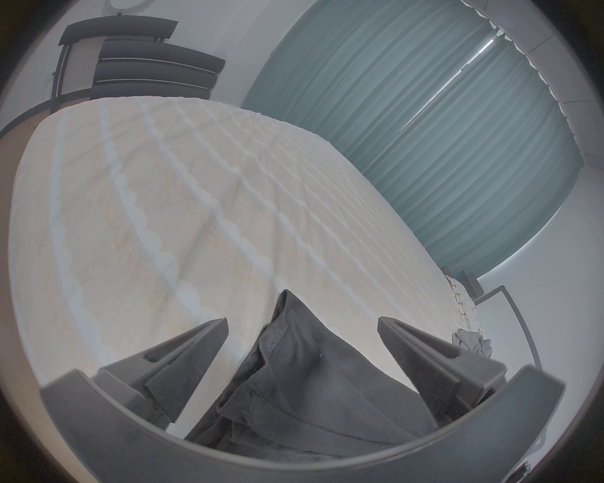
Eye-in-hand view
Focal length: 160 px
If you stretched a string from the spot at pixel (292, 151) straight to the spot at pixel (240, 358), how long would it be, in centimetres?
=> 49.0 cm.
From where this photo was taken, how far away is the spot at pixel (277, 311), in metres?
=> 0.142 m.
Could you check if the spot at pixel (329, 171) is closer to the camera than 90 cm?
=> Yep.
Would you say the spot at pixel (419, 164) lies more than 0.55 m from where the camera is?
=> Yep.
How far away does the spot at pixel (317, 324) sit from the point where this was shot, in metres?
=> 0.145 m.
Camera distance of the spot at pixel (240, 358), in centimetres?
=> 10.3 cm.
